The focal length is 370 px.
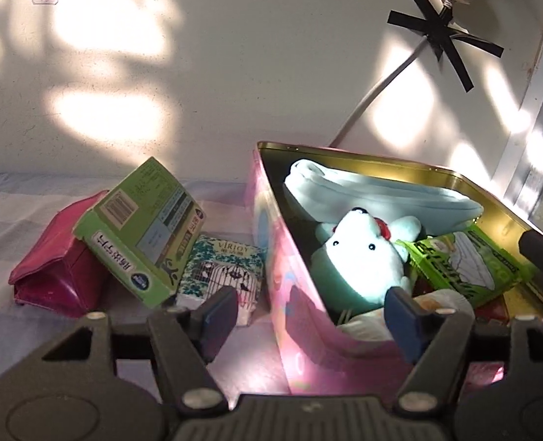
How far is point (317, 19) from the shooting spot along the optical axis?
0.382 metres

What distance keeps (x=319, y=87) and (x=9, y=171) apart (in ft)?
1.343

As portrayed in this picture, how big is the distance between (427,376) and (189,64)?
395 mm

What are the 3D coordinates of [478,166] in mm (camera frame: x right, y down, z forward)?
(371, -97, 583)

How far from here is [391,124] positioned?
19.23 inches

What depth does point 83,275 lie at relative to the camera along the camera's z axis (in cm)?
21.3

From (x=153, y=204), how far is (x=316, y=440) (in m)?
0.246

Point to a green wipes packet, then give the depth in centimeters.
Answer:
[461,269], 27.4 centimeters

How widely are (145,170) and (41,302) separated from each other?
0.136 m

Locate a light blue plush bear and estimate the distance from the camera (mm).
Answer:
(363, 259), 258 mm

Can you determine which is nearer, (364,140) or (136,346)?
(136,346)

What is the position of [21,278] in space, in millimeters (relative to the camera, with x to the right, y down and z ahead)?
(-181, 43, 218)

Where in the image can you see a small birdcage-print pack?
[225,273]

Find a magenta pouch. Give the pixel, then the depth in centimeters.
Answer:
(56, 273), 21.5 centimeters

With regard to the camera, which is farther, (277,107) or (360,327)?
(277,107)

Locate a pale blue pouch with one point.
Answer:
(368, 195)

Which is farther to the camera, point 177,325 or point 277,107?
point 277,107

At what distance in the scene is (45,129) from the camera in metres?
0.367

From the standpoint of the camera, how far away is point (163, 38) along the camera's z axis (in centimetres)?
35.3

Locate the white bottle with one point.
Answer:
[368, 325]

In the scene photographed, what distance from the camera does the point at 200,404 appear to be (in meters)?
0.062

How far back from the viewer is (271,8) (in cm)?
36.3

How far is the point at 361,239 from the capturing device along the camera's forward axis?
268 mm
